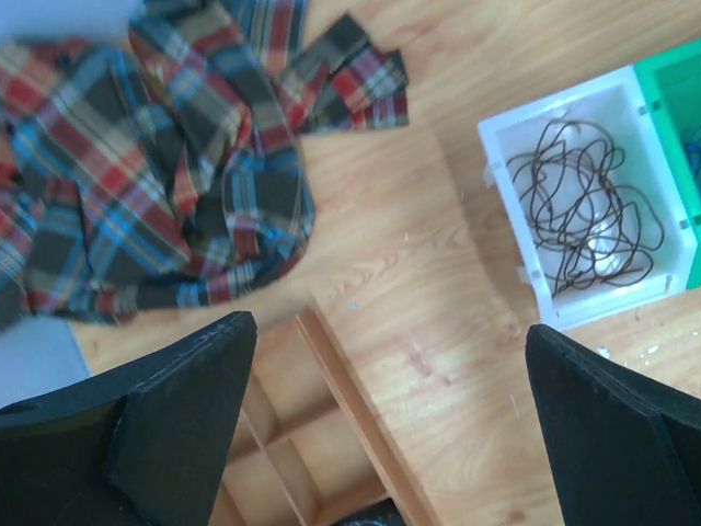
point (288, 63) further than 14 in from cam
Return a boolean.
True
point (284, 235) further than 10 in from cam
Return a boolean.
True
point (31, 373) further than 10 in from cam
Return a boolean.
True
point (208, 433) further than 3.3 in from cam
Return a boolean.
True
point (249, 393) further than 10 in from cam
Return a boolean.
True
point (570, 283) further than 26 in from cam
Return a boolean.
False
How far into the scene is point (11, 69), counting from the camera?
Approximately 17.5 in
